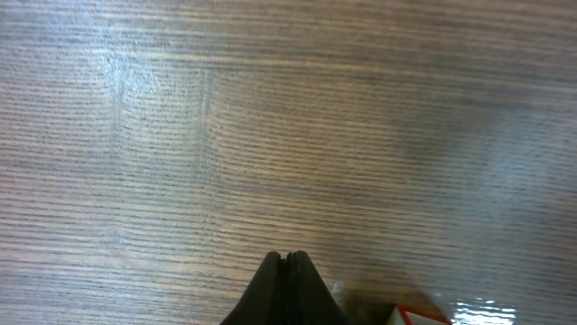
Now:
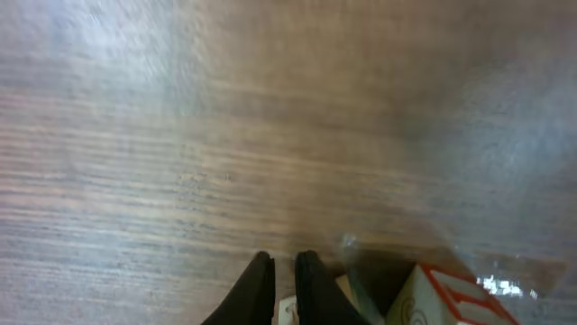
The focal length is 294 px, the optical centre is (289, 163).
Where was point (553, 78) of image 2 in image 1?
[487, 160]
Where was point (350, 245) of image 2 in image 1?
[339, 291]
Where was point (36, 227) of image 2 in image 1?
[83, 280]
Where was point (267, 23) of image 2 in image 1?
[270, 125]
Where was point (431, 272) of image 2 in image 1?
[406, 313]
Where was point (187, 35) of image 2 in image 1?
[211, 134]
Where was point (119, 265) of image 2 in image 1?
[149, 311]
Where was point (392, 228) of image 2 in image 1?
[373, 277]
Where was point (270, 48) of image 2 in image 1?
[273, 142]
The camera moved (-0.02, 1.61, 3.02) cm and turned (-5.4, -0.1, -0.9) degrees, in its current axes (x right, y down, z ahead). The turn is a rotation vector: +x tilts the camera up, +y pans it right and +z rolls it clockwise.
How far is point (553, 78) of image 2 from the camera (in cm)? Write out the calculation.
Match in image 1: (487, 160)
Lens distortion: small
Corrected for the turn = (487, 160) rotated by (5.4, 0.1, 0.9) degrees = (489, 135)
Disparity in x = 489 - 553 = -64 px
Pixels from centre = 489 - 289 = 200 px
Depth = (focal length × move right - pixels from centre × move ahead) / disparity = (294 × (-0.02) - 200 × 3.02) / (-64) = (-5.88 - 604) / (-64) = -609.88 / (-64) = 9.5 cm
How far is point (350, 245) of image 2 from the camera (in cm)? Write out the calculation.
Match in image 1: (339, 291)
Lens distortion: small
Corrected for the turn = (339, 291) rotated by (5.4, 0.1, 0.9) degrees = (336, 260)
Disparity in y = 260 - 245 = 15 px
Pixels from centre = 260 - 163 = 97 px
Depth = (focal length × move down - pixels from centre × move ahead) / disparity = (294 × 1.61 - 97 × 3.02) / 15 = (473.34 - 292.94) / 15 = 180.4 / 15 = 12.0 cm
